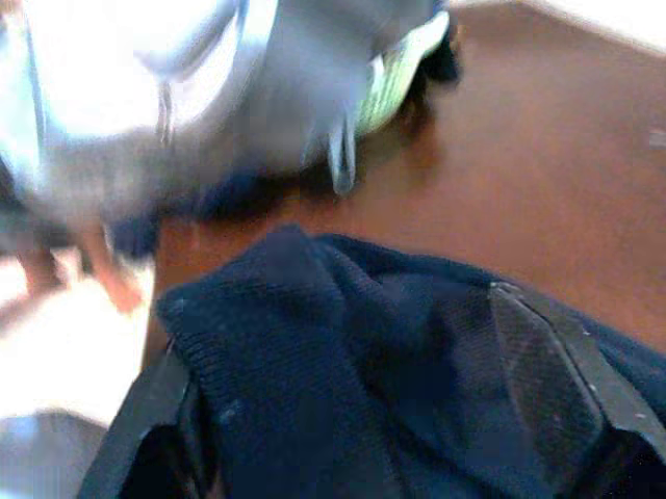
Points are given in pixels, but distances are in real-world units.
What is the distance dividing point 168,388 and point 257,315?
20mm

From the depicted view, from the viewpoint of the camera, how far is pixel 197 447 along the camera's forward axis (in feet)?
0.23

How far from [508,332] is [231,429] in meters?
0.07

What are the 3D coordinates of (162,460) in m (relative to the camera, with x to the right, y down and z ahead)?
(-0.027, 0.034, 0.066)

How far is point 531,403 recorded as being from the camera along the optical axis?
8.6 cm

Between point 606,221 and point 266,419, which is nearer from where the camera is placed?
point 266,419

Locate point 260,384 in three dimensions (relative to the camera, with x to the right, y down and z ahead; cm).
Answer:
(-1.3, 2.6, 7.5)

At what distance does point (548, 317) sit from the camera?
0.09m

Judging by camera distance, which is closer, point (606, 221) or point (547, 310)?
point (547, 310)

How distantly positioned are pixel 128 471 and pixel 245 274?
0.04 meters

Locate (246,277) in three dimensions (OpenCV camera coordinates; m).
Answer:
(-0.018, 0.007, 0.085)

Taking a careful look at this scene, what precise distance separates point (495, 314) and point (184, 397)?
74 mm

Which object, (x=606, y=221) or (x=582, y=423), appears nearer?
(x=582, y=423)

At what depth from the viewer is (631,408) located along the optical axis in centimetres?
6.7

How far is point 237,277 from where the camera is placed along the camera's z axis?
3.34 inches

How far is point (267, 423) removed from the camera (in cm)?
7.4

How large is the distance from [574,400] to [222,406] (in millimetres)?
60

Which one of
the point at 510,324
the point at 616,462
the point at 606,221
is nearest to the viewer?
the point at 616,462

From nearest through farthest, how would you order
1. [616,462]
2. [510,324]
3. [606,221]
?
[616,462], [510,324], [606,221]

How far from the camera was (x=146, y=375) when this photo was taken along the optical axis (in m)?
0.07

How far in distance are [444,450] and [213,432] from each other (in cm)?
8.6

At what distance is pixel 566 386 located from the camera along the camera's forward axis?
2.95 inches

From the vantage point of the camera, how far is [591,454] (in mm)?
69
